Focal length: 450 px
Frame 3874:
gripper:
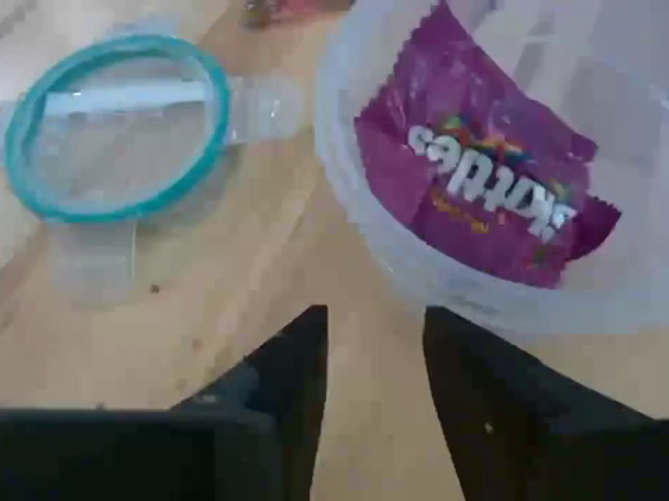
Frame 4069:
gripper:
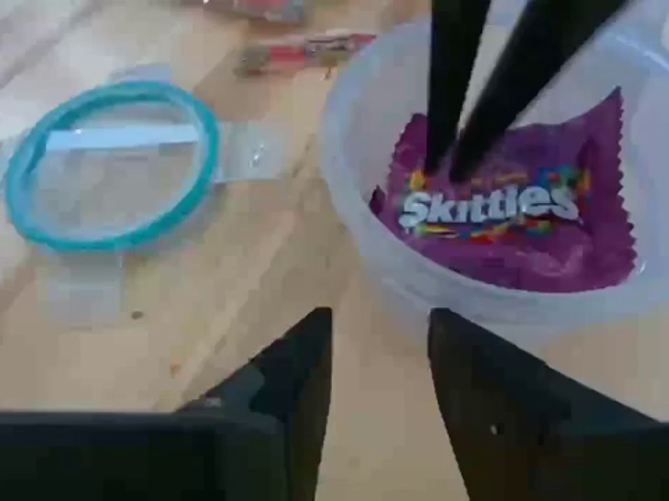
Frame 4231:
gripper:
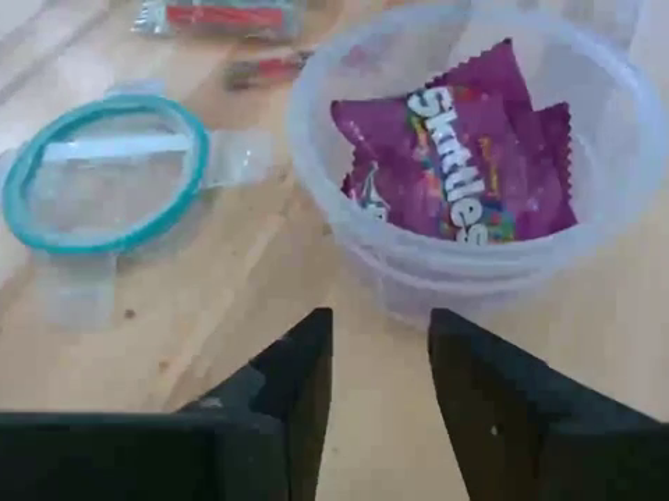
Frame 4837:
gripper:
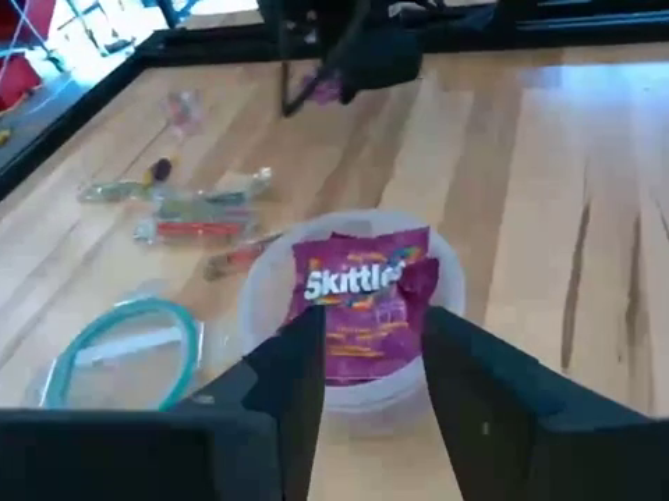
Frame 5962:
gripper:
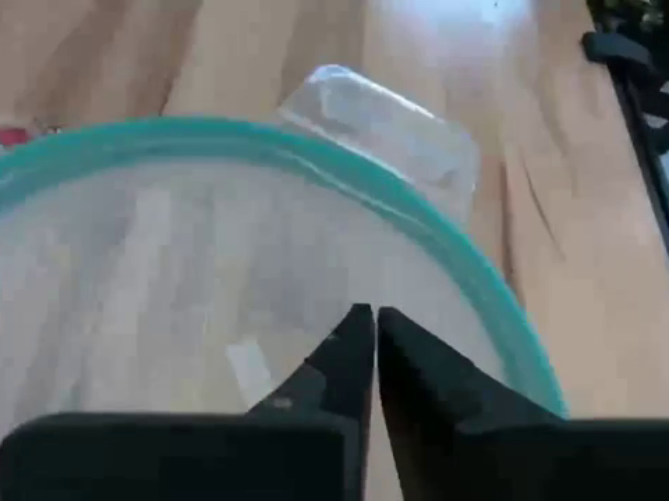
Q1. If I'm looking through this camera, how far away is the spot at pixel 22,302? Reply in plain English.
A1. The spot at pixel 22,302 sits about 7.1 inches away.

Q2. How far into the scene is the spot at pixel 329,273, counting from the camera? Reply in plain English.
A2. About 8.5 inches from the camera.

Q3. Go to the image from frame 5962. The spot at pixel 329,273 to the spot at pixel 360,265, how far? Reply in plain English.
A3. Around 0.6 inches.

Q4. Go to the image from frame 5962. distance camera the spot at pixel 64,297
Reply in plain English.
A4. Approximately 7.3 inches.

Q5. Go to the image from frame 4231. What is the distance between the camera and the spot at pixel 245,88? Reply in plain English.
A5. Roughly 10.5 inches.

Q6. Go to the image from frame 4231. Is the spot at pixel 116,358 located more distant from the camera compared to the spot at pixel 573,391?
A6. Yep.

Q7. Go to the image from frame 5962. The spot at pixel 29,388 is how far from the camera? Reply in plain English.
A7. It's 6.6 inches away.

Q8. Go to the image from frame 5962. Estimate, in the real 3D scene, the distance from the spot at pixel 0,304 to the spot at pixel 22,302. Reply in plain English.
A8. roughly 0.3 inches

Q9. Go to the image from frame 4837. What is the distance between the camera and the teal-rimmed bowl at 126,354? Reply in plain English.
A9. 12.8 inches, roughly.

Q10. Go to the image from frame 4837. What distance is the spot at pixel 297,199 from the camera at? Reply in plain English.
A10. Roughly 16.1 inches.

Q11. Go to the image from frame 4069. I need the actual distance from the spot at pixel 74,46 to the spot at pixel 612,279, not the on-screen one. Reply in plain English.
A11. ~12.5 inches

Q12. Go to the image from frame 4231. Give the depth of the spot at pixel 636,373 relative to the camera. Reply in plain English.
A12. Roughly 6.7 inches.

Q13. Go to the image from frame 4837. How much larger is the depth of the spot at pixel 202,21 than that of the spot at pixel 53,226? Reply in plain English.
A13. It's 10.0 inches farther away.

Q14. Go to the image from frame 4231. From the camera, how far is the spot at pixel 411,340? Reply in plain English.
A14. About 7.1 inches.

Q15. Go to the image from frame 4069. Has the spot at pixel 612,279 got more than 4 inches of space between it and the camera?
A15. Yep.

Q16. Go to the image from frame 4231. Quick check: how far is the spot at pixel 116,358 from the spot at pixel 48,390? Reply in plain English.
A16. ~1.1 inches

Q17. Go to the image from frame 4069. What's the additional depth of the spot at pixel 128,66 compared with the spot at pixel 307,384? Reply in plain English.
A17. 7.6 inches farther.

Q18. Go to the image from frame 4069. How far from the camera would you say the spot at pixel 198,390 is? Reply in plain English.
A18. The camera is 6.7 inches from the spot at pixel 198,390.

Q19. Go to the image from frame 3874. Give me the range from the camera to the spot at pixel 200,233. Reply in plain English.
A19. 7.3 inches or so.

